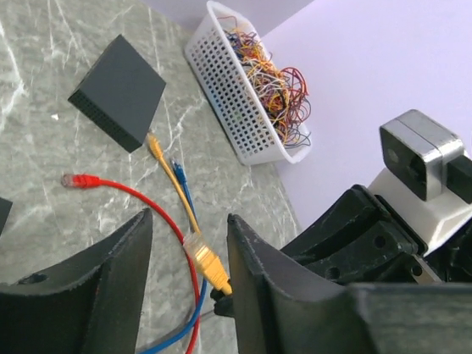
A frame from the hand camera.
the yellow plug at (208, 261) lateral offset: right 0.9 cm
